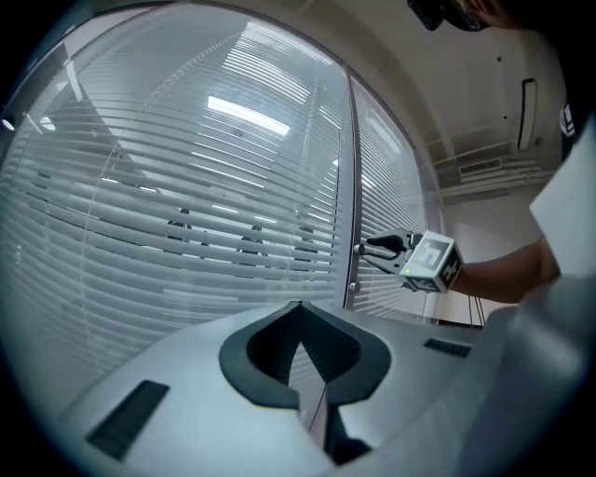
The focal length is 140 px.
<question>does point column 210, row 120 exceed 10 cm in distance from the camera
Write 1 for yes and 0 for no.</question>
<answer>1</answer>
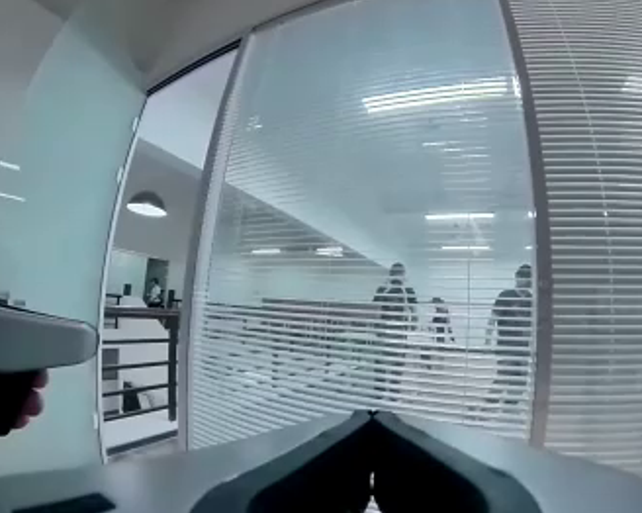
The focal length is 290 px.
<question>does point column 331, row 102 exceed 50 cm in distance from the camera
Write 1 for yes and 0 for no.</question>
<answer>1</answer>
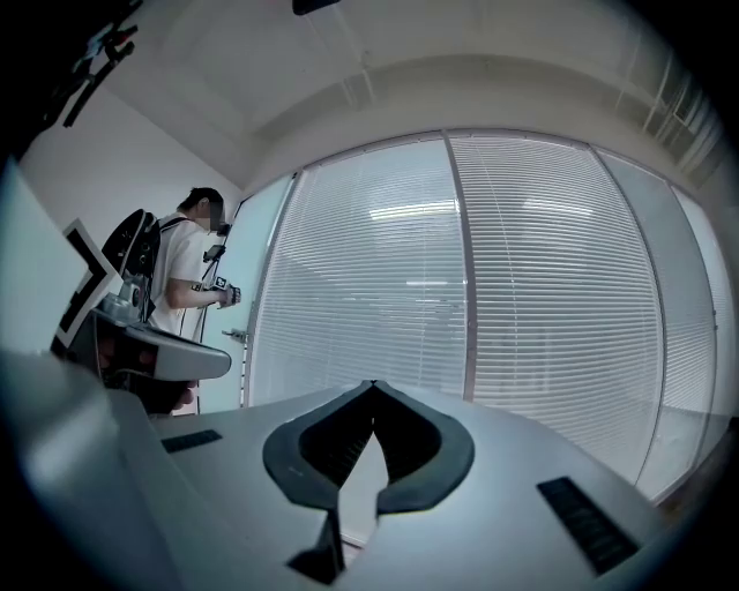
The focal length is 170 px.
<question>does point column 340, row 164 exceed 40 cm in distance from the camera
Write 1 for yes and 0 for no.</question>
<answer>1</answer>
